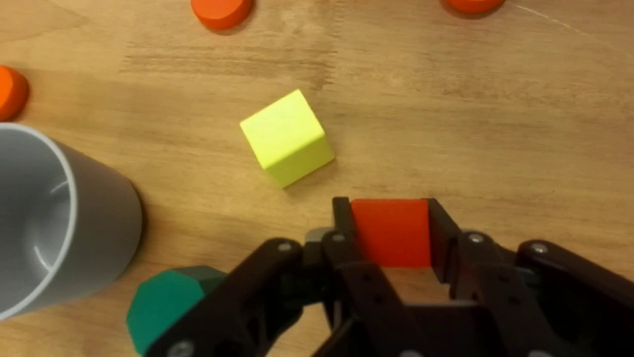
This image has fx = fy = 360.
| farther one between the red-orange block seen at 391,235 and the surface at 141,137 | the surface at 141,137 |
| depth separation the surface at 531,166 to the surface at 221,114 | 3.2 centimeters |
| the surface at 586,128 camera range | 18.0 centimeters |
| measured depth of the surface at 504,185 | 18.1 centimeters |
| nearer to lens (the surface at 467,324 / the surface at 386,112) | the surface at 467,324 |
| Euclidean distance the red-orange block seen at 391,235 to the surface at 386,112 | 7.4 centimeters |
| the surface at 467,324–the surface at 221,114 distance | 17.2 centimeters |
